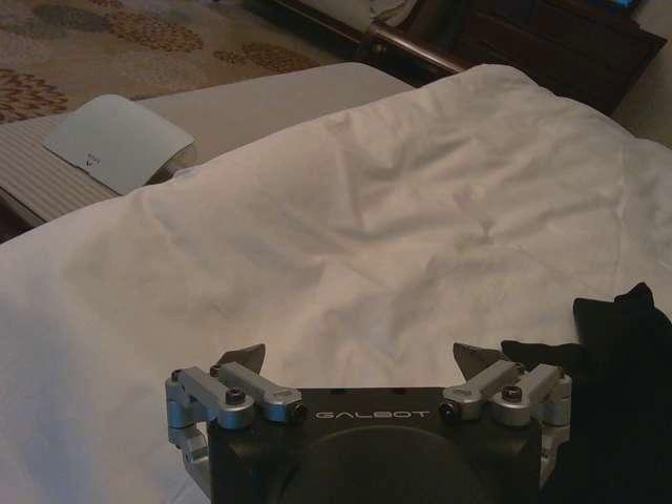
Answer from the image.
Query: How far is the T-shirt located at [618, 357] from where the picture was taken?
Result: 36.2 cm.
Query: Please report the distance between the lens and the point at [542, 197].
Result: 66.6 cm.
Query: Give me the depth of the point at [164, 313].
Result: 27.8 cm.
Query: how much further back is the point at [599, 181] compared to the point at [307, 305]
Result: 45.7 cm.
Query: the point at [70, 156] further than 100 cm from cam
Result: No.
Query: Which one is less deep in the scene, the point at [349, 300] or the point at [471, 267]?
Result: The point at [349, 300].
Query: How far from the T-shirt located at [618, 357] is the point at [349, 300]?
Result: 24.2 cm.
